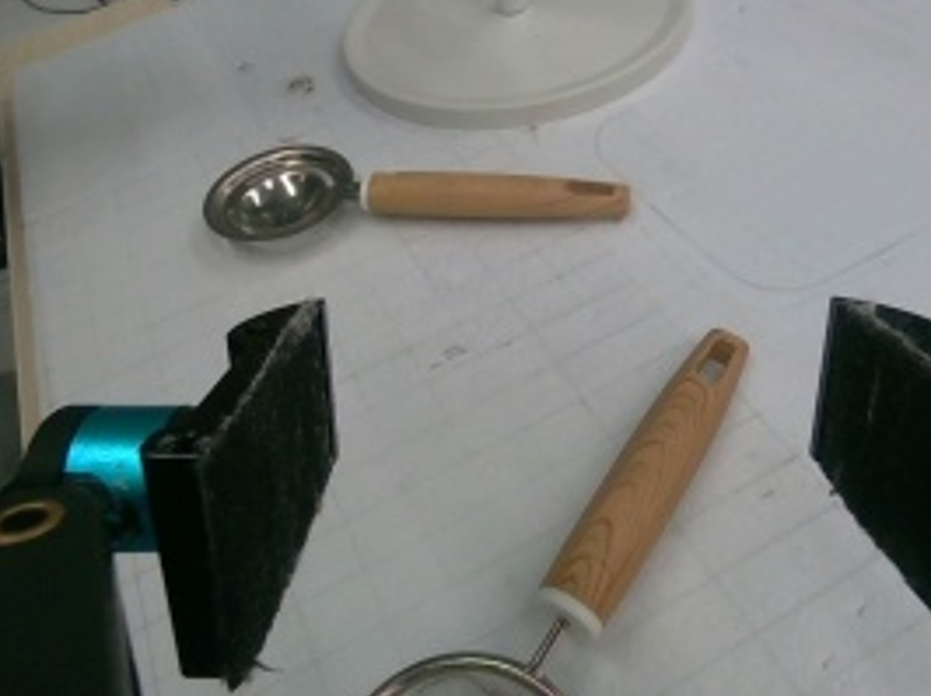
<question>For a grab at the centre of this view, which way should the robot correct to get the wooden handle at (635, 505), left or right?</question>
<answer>right</answer>
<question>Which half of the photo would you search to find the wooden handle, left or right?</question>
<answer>right</answer>
